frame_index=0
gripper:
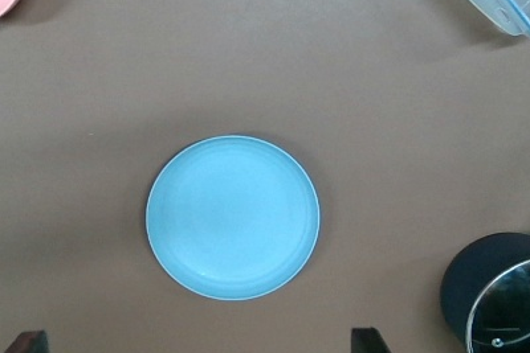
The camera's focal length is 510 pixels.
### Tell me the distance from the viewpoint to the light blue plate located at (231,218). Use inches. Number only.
24.1

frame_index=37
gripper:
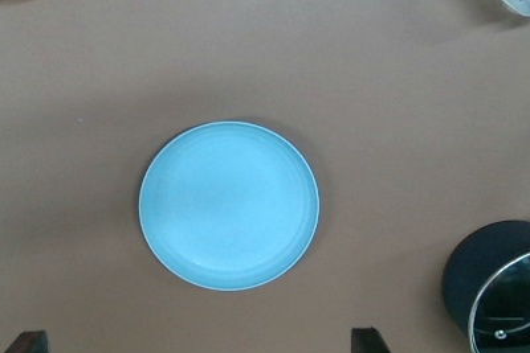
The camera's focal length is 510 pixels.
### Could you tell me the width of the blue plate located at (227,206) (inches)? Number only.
8.1

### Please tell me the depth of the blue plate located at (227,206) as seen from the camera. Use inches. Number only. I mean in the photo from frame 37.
23.2

